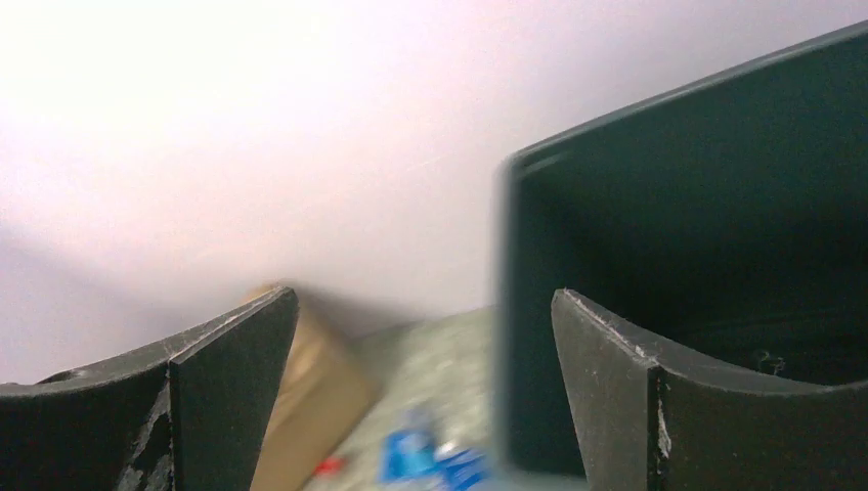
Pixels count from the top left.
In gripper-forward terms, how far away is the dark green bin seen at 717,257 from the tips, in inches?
7.4 in.
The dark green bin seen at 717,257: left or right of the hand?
Right.
